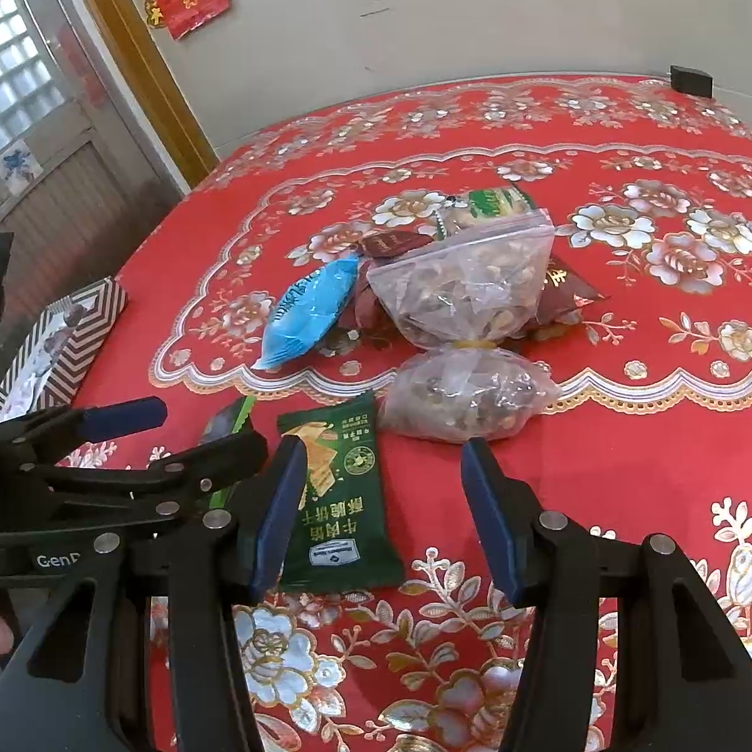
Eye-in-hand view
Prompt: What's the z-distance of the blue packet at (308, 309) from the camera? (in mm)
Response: 211 mm

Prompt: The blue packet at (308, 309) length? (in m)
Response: 0.076 m

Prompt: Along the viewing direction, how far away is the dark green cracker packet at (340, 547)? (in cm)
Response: 14.0 cm

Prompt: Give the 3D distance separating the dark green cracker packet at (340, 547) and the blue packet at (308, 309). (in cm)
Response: 12.7 cm

